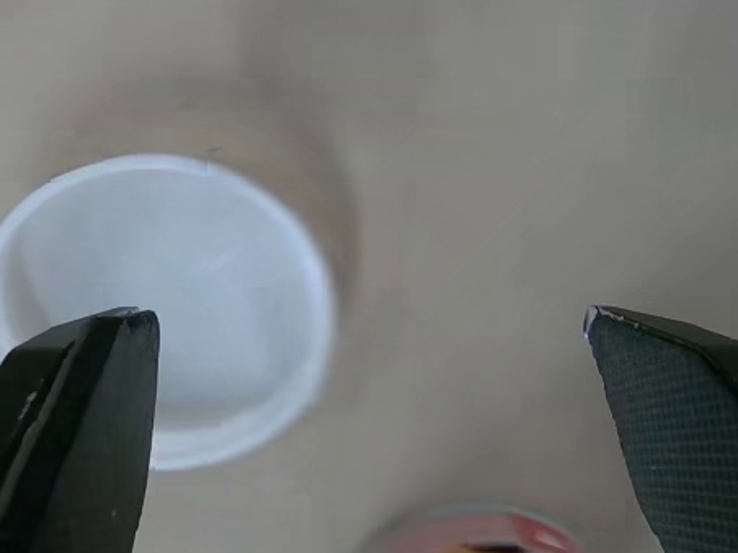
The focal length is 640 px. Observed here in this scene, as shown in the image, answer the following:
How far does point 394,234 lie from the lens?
12.5 cm

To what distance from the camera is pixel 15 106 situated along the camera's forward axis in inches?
4.31

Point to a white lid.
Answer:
[152, 302]

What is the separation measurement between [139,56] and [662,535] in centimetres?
11.1

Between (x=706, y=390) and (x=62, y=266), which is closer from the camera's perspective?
(x=706, y=390)

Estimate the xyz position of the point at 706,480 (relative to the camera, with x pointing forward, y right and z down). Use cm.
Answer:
(7.6, 3.8, 2.3)

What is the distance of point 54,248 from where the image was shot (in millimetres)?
120

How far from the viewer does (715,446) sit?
7.4 cm

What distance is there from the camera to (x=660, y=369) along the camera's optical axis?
0.086 meters

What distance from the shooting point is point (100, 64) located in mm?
109

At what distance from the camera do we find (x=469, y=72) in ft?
0.377

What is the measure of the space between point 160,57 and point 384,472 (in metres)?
0.097

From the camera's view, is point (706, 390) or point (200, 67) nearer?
point (706, 390)

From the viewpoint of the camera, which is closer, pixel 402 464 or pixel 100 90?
pixel 100 90

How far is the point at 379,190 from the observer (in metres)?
0.122

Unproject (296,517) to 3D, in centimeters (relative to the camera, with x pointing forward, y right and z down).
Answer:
(14.3, -1.7, 5.4)
